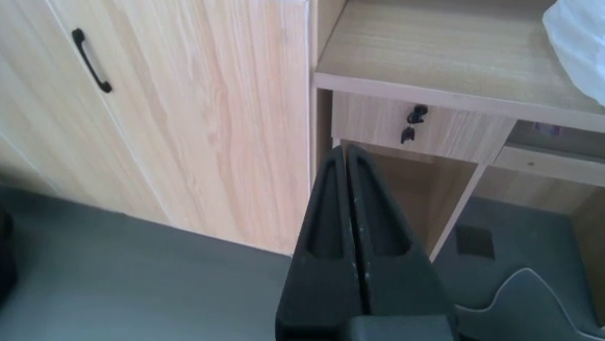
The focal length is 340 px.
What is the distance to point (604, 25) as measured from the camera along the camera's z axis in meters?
0.431

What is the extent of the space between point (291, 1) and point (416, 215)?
73.5 centimetres

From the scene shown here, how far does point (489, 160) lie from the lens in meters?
0.585

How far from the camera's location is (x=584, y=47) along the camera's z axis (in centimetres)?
45.9

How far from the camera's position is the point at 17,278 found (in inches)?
42.51

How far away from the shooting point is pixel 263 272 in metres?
1.048

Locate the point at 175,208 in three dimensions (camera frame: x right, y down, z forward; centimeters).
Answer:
(-35.2, 10.6, 96.1)

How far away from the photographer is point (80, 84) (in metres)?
0.695

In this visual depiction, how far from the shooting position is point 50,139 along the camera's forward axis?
87.2cm

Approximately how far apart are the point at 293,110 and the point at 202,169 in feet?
0.998

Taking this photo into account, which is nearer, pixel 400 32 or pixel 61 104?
pixel 400 32

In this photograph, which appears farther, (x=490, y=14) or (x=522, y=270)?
(x=522, y=270)

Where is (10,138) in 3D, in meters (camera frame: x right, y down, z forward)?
(-0.757, -0.084, 0.916)

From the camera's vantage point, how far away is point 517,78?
0.523 m

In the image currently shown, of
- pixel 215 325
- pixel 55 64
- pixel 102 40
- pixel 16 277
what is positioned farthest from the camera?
pixel 16 277

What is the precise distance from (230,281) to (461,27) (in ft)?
2.896

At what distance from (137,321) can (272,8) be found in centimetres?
92.5
